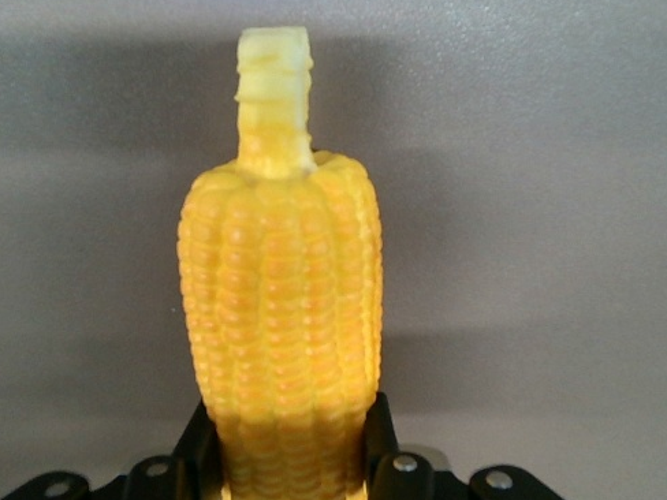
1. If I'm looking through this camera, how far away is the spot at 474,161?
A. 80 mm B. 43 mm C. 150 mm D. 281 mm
C
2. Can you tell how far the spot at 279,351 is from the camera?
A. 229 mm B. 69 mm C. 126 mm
C
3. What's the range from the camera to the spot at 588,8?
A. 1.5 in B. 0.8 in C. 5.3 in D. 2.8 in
C
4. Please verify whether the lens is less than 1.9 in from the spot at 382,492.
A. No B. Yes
A
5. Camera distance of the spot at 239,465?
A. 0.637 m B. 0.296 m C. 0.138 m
C
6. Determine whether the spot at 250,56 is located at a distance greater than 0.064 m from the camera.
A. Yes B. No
A
